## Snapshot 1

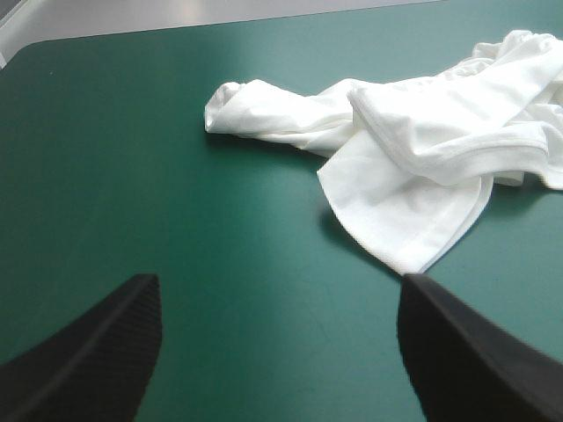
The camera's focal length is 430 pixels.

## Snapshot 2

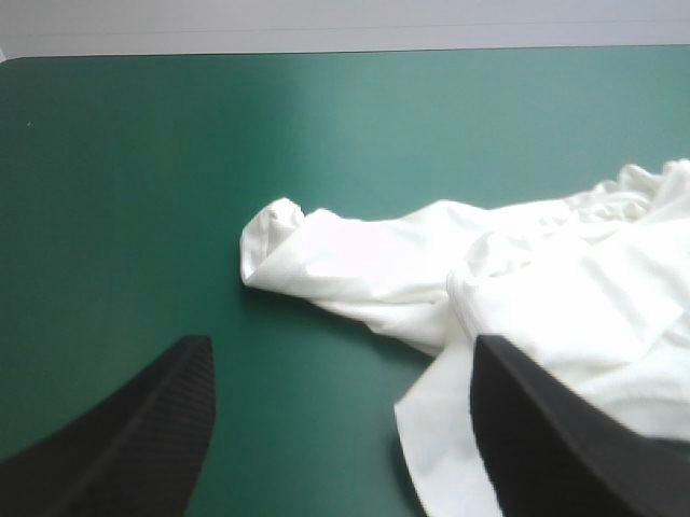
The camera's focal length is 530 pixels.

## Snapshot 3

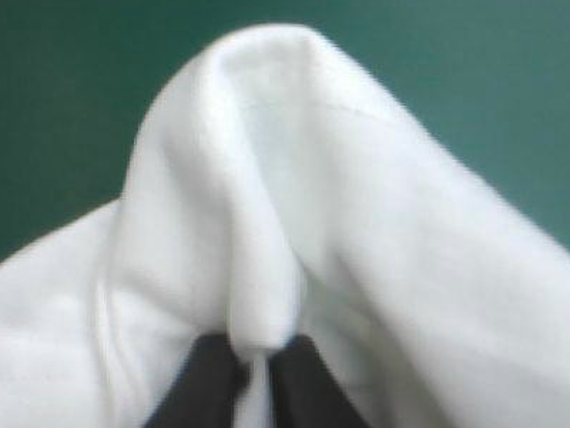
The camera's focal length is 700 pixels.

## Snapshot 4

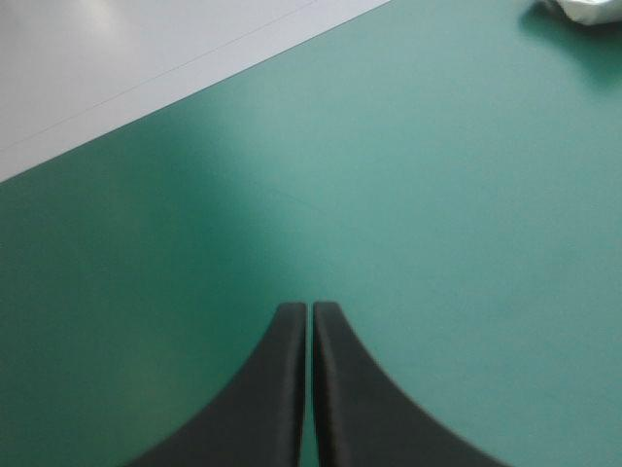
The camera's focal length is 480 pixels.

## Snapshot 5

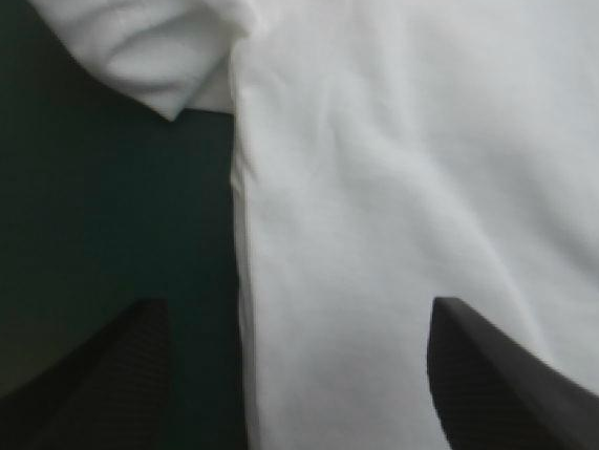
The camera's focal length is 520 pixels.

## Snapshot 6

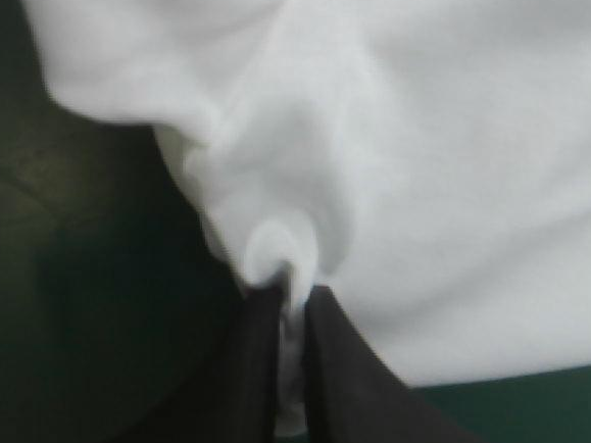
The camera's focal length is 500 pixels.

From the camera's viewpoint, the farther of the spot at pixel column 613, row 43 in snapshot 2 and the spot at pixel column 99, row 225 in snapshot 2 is the spot at pixel column 613, row 43 in snapshot 2.
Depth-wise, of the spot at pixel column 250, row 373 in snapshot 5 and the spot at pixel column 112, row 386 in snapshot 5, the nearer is the spot at pixel column 112, row 386 in snapshot 5.
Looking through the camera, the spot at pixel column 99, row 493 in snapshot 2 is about 67mm away.
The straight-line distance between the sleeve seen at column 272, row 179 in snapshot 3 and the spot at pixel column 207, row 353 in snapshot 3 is 39mm.
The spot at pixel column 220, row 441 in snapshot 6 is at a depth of 63mm.
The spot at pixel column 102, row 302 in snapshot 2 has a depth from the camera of 337mm.
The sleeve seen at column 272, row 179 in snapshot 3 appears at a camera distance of 132mm.
